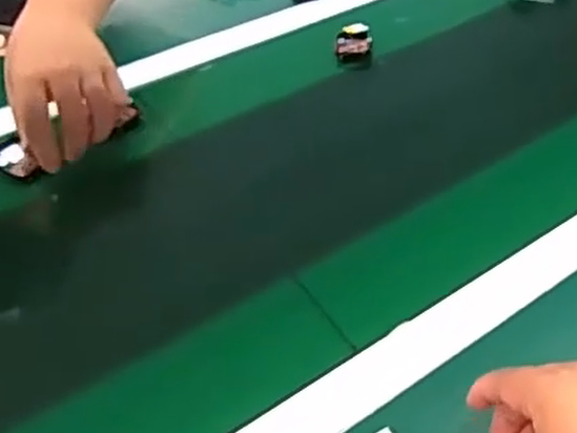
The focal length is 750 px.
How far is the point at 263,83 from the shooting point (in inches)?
31.37

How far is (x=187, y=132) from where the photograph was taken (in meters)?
0.783

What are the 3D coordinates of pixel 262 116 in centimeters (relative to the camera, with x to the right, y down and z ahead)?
(-2.3, -10.3, 78.3)

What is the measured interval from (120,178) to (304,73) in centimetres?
20.7

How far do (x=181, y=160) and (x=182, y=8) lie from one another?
26.4cm

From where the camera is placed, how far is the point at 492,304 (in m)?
0.538

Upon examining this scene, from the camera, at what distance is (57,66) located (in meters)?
0.676

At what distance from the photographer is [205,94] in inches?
31.14

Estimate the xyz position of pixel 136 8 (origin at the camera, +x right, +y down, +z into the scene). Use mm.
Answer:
(-178, -254, 964)

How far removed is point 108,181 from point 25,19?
160 mm

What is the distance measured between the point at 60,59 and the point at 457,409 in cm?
44.3

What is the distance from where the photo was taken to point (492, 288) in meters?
0.552

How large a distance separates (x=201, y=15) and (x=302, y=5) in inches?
4.98

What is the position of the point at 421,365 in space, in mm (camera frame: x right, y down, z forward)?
(92, 101, 514)

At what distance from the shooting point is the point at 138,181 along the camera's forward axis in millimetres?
769

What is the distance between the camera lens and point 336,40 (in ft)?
2.652

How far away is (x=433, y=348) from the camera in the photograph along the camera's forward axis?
0.523m
